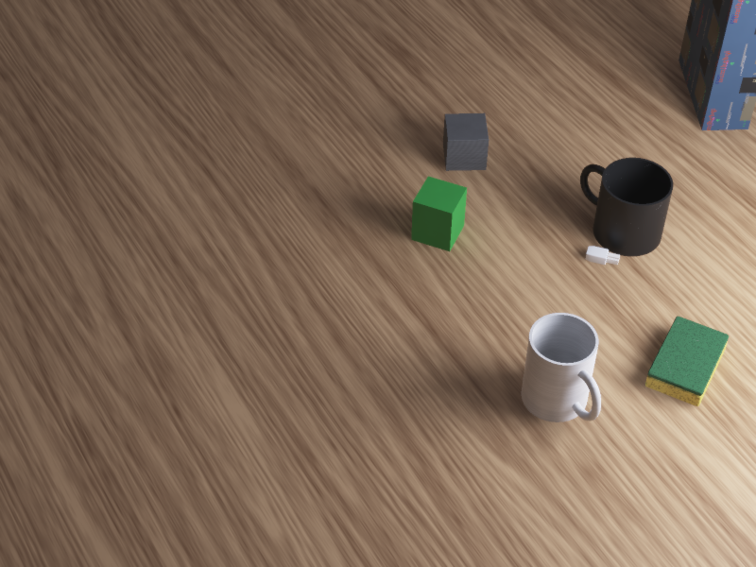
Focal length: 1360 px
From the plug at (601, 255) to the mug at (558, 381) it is twenty-seven centimetres.
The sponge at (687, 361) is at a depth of one hundred fifty-six centimetres.
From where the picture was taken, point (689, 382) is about one hundred fifty-four centimetres away.
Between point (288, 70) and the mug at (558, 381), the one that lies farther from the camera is point (288, 70).
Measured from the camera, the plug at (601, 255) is one hundred sixty-nine centimetres away.
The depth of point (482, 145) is one hundred seventy-nine centimetres.
